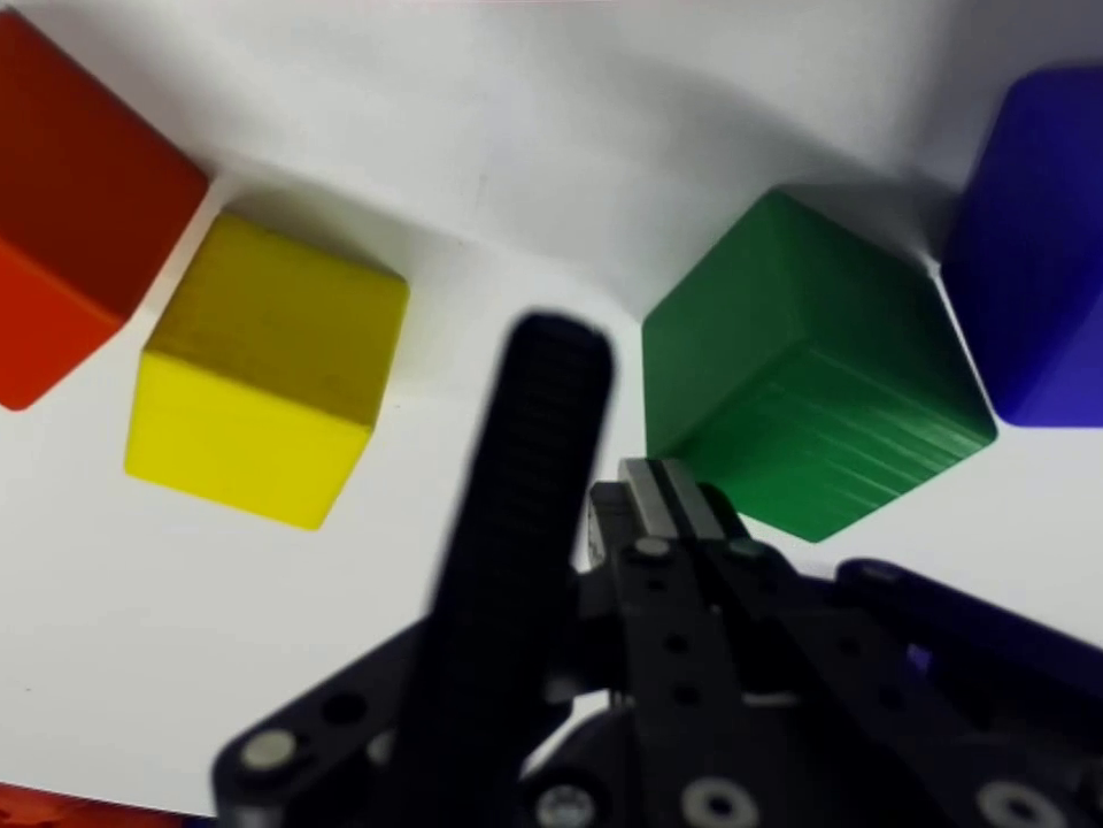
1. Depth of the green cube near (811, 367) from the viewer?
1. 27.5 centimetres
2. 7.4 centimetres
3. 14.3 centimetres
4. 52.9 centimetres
3
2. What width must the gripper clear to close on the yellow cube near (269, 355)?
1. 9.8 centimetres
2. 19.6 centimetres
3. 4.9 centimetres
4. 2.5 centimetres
3
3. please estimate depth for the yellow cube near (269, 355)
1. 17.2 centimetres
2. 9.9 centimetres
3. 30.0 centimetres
1
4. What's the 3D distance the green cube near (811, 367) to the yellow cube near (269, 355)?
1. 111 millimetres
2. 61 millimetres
1
